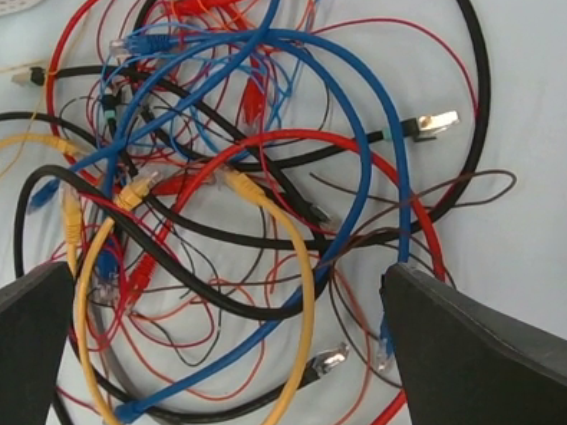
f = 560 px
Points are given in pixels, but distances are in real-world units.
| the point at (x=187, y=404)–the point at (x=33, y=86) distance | 285 mm |
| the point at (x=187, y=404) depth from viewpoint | 367 mm |
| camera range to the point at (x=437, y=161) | 341 mm |
